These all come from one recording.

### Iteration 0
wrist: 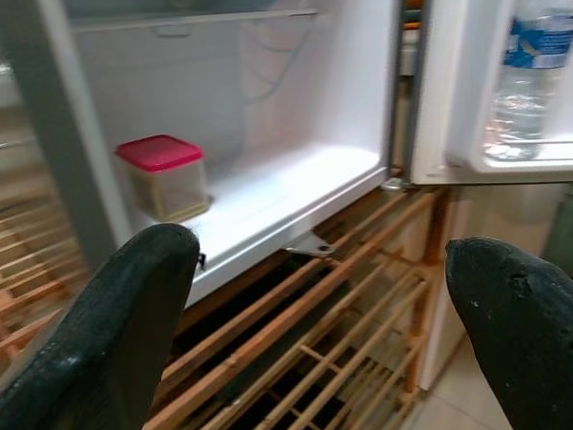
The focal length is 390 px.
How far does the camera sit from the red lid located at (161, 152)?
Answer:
About 39.4 centimeters from the camera.
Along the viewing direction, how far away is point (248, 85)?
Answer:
About 56.9 centimeters.
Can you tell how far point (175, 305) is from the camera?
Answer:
Around 8.8 centimeters.
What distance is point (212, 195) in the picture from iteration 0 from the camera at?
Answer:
45.8 centimeters from the camera.

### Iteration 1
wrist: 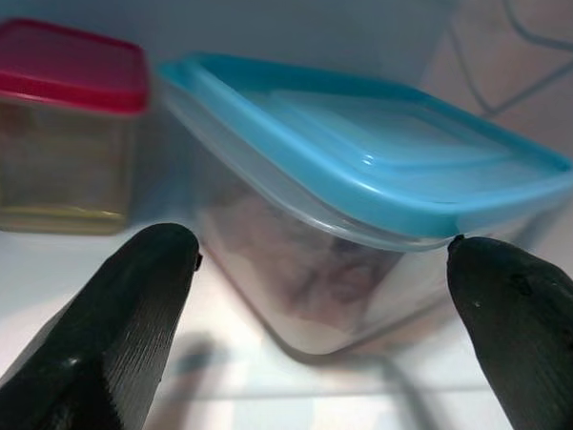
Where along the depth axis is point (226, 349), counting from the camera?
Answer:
14.0 centimeters from the camera.
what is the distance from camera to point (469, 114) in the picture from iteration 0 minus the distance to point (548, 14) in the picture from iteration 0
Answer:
Point (469, 114) in the picture from iteration 0 is 6.2 centimeters farther back.
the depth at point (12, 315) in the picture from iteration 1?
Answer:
Point (12, 315) in the picture from iteration 1 sits about 12.8 centimeters away.

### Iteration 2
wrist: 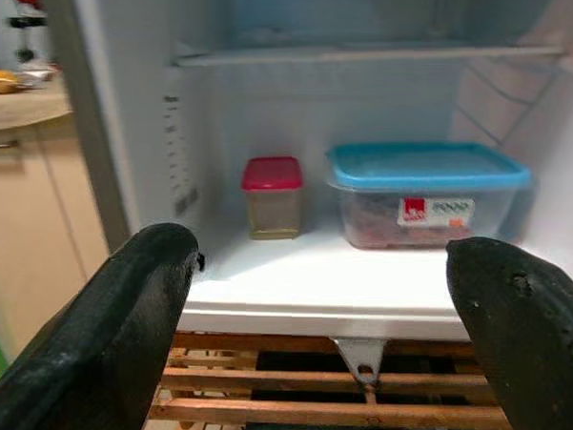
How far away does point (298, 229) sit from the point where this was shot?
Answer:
Point (298, 229) sits about 42.9 centimeters away.
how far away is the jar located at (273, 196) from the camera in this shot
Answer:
40.9 centimeters or so.
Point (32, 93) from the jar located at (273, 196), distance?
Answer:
My estimate is 63.5 centimeters.
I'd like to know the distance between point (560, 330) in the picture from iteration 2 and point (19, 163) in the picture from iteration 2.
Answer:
About 94.9 centimeters apart.
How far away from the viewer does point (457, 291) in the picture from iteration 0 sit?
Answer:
About 9.5 centimeters from the camera.
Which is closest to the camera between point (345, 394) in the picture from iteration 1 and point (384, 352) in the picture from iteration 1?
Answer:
Point (345, 394) in the picture from iteration 1 is closer to the camera.
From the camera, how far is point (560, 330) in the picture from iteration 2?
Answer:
About 6.1 centimeters.
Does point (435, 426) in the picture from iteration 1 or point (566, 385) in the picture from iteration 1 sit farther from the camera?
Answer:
My answer is point (435, 426) in the picture from iteration 1.
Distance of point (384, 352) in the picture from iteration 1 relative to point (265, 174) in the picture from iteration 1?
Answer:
The distance is about 9.7 centimeters.
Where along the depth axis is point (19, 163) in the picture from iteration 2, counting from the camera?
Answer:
I'd say 79.3 centimeters.
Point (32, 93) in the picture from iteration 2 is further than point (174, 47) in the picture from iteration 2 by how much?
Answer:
Depth difference is 39.6 centimeters.
